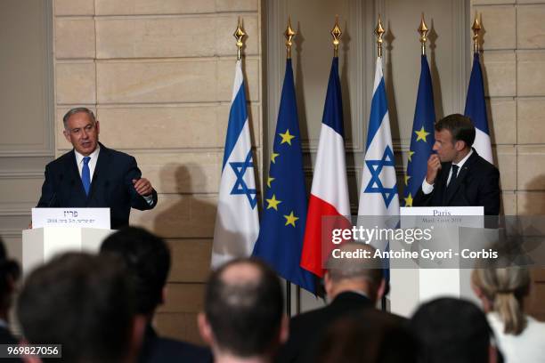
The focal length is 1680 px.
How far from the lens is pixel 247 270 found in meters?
3.89

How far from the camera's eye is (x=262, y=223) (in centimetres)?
1408

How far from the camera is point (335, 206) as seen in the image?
1398 cm

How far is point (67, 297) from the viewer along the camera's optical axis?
2988 mm

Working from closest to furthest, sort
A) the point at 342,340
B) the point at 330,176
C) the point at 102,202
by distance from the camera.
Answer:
the point at 342,340, the point at 102,202, the point at 330,176

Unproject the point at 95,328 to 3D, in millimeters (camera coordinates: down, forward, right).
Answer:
(259, 2961, -311)

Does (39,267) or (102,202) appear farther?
(102,202)

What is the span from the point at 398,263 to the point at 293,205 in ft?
11.3

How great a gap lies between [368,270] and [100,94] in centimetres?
869

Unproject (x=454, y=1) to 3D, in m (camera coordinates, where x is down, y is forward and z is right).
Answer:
(-1.58, 14.78, 1.60)

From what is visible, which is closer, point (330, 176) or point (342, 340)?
point (342, 340)

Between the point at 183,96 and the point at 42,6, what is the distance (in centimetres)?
184

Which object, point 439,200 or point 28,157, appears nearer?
point 439,200

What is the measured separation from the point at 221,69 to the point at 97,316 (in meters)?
11.7

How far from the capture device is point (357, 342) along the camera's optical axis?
293cm

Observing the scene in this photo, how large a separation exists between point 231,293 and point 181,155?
11.0 metres

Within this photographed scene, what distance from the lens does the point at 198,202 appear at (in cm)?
1467

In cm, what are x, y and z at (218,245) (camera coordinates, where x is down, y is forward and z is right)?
(54, 1420, -45)

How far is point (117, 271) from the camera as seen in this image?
3088mm

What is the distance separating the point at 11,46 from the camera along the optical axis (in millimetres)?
15703

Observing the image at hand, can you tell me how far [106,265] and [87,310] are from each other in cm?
15

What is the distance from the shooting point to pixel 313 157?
590 inches

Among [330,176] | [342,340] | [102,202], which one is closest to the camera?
[342,340]
